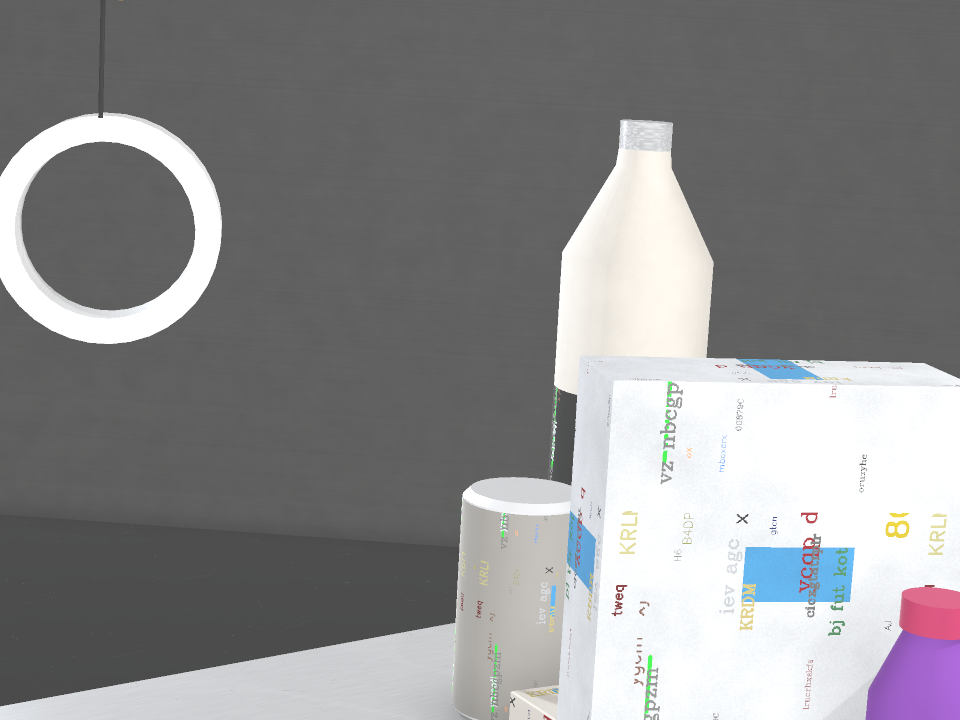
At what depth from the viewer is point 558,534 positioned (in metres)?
0.991

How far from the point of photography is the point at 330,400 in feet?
13.317

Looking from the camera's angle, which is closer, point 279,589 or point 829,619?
point 829,619

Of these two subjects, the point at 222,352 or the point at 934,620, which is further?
the point at 222,352

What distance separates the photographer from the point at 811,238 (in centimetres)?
393.1

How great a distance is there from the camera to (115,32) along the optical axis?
3963 mm

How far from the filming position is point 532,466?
13.291 feet

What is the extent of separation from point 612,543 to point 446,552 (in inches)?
127.94

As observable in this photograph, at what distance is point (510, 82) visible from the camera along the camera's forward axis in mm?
3922

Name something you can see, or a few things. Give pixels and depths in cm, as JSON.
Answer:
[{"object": "can", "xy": [509, 592], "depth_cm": 99.2}]

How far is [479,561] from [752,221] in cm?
301.2

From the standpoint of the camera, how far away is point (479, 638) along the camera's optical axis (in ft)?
3.290

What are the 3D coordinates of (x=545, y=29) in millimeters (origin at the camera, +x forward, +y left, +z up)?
(3900, -132, 664)

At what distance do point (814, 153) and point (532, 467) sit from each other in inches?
34.06

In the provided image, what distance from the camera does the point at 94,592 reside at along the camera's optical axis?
3.639 metres

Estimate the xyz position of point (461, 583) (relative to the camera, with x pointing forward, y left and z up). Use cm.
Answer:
(101.3, 1.0, -11.7)

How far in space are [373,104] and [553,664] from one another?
3.033 m

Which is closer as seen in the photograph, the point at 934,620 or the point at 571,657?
the point at 934,620
